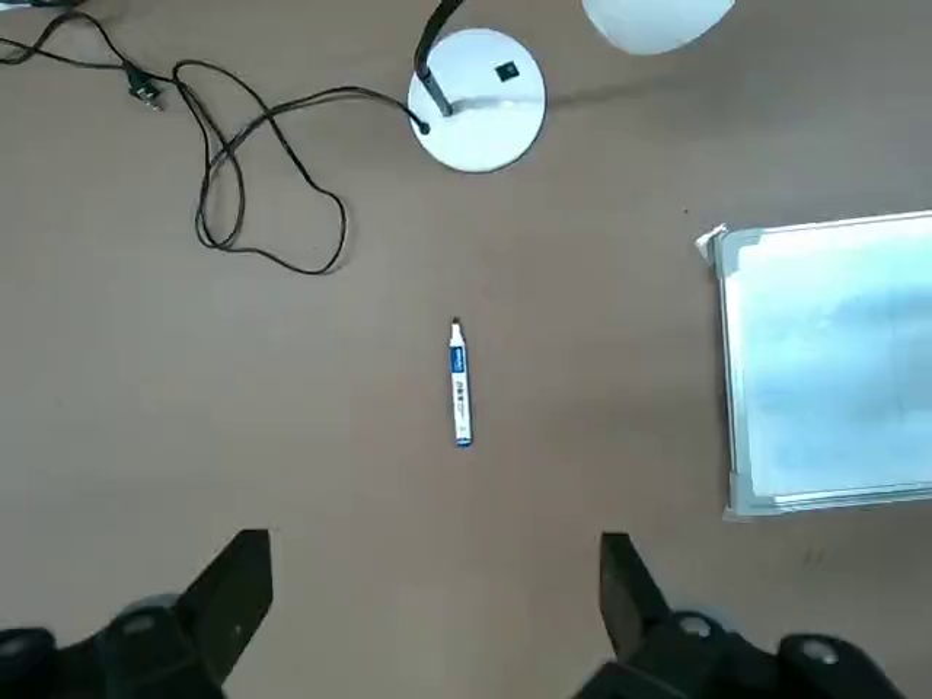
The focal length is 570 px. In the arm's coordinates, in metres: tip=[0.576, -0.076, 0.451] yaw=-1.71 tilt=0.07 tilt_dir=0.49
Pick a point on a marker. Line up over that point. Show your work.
Marker: at (460, 382)
Going straight down, the gripper lands at: (484, 374)
Error right in the image ≈ -0.025 m
Error up in the image ≈ -0.008 m
Image right, in the arm's axes = (cos(yaw), sin(yaw)) = (cos(-1.71), sin(-1.71)) = (-0.139, -0.990)
Image up, in the arm's axes = (-sin(yaw), cos(yaw)) = (0.990, -0.139)
Move = error right × image right + error up × image up = -0.025 × (-0.139, -0.990) + (-0.008) × (0.990, -0.139) = (-0.004, 0.026) m
Goal = tip + move = (0.576, -0.076) + (-0.004, 0.026) = (0.572, -0.050) m
Length of the move = √((-0.004)² + 0.026²) = 0.026 m
Lined up before the move (within 0.02 m)? 0.026 ≥ 0.02, so no
